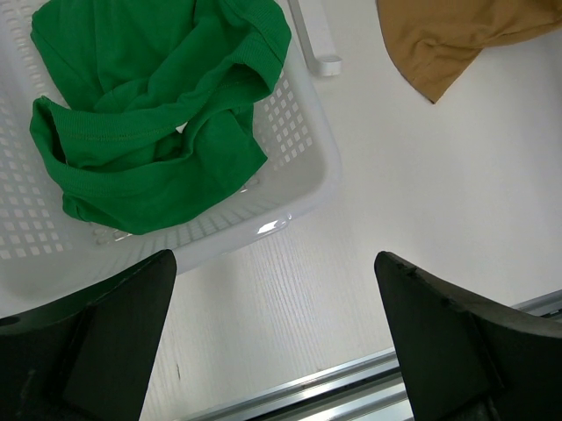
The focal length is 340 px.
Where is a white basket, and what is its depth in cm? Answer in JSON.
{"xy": [55, 254], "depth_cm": 28.1}
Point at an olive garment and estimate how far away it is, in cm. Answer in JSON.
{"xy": [434, 37], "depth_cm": 41.8}
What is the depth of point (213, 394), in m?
0.33
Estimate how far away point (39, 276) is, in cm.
24.6
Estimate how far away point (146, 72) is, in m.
0.30
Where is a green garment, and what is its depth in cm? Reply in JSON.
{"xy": [143, 67], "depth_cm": 30.0}
